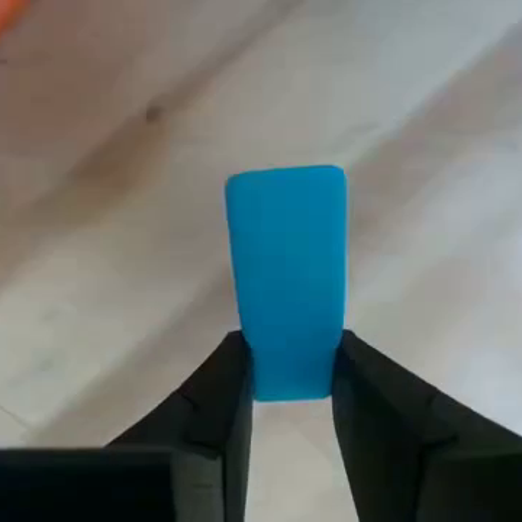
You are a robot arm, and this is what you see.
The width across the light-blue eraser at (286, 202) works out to 2.1 cm.
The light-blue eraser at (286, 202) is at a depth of 8.4 cm.
